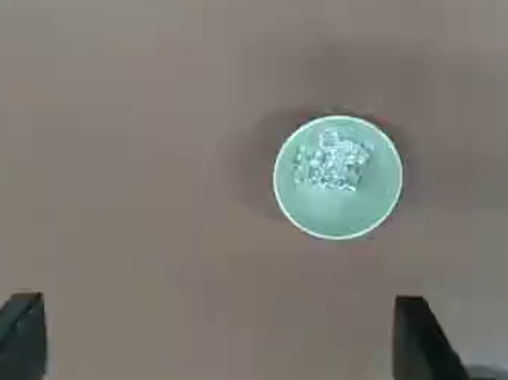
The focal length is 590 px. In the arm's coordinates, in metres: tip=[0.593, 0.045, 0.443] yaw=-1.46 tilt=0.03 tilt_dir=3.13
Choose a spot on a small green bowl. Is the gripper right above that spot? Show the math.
Small green bowl: pixel (324, 212)
Spot straight below the gripper: (255, 93)
Error right in the picture ≈ 0.069 m
Error up in the picture ≈ -0.114 m
Picture right, in the arm's axes = (cos(yaw), sin(yaw)) = (cos(-1.46), sin(-1.46)) = (0.111, -0.994)
Picture up, in the arm's axes = (-sin(yaw), cos(yaw)) = (0.994, 0.111)
Move = error right × picture right + error up × picture up = 0.069 × (0.111, -0.994) + (-0.114) × (0.994, 0.111) = (-0.106, -0.081) m
Target = tip + move = (0.593, 0.045) + (-0.106, -0.081) = (0.487, -0.036) m
Length of the move = √((-0.106)² + (-0.081)²) = 0.133 m
Lined up (within 0.02 m)? 0.133 ≥ 0.02, so no
